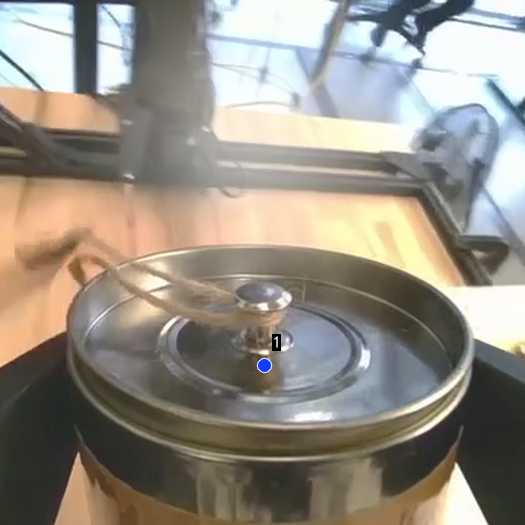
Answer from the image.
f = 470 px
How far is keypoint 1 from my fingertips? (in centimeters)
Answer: 2.4
